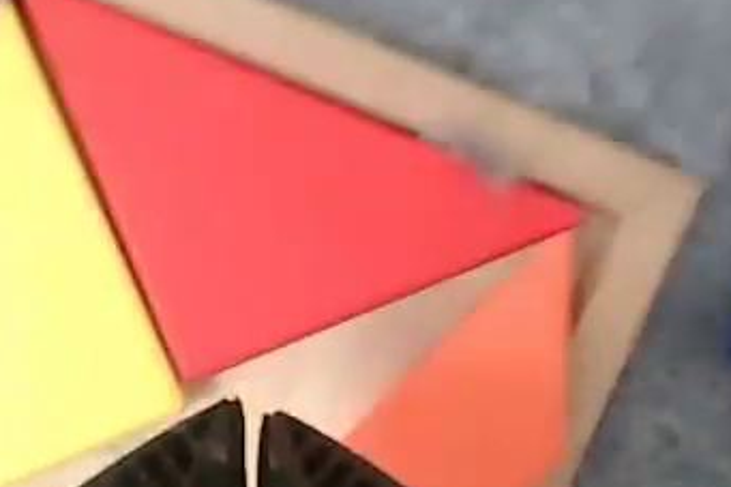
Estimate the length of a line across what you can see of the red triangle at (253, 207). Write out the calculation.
Physical size ≈ 5.0 cm
Edge pixels: (182, 375), (304, 89)
Size in pixels = √((304 − 182)² + (375 − 89)²) = 311 px
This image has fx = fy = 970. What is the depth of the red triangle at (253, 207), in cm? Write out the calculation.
Distance from the camera = focal length × physical size ÷ size in pixels = 970 × 5.0 ÷ 311 = 15.6 cm
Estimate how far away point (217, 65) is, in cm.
15.3
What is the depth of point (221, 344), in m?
0.16
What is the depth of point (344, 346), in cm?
16.0
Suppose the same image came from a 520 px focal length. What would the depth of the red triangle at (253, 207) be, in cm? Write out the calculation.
Distance from the camera = focal length × physical size ÷ size in pixels = 520 × 5.0 ÷ 311 = 8.4 cm
